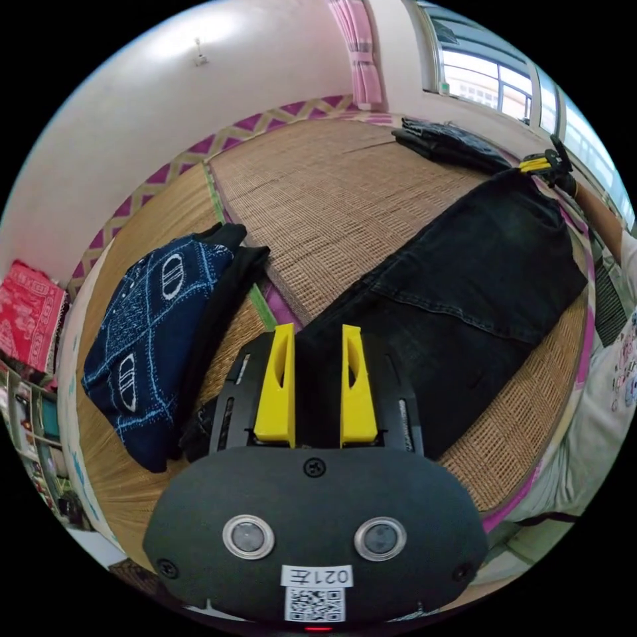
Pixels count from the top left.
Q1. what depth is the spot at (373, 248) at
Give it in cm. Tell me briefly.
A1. 27.6 centimetres, roughly.

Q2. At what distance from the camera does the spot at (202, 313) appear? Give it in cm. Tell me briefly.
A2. Approximately 21.8 centimetres.

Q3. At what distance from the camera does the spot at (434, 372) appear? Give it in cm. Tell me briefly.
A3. Estimated at 17.1 centimetres.

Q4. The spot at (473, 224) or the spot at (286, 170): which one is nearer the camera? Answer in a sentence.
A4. I'd say the spot at (473, 224).

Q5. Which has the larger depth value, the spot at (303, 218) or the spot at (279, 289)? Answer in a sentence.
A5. That's the spot at (303, 218).

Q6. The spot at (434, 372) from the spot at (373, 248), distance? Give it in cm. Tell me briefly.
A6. Close to 20.3 centimetres.

